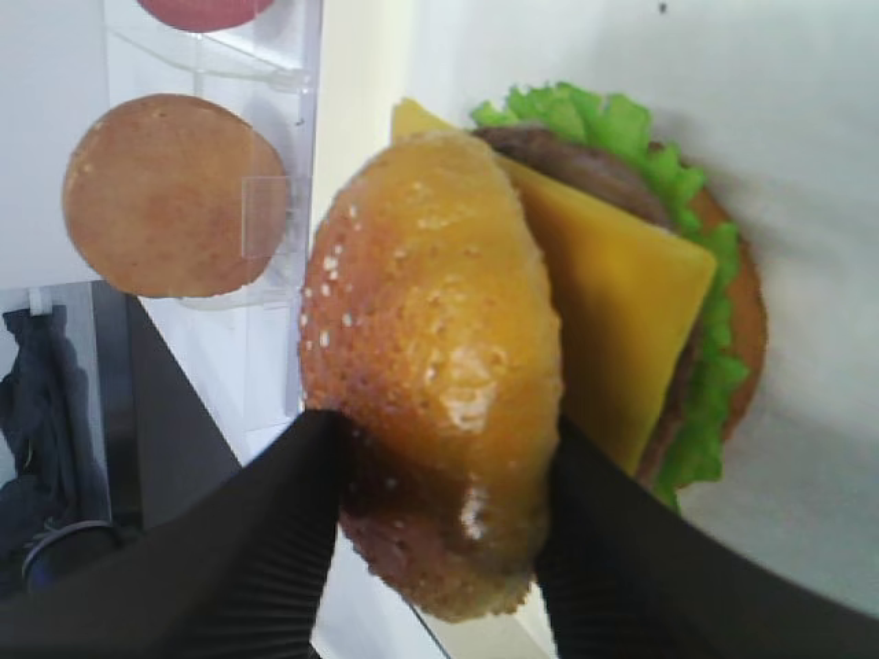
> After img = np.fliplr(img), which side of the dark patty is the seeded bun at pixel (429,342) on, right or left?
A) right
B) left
A
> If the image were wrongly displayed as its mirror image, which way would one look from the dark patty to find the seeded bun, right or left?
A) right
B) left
A
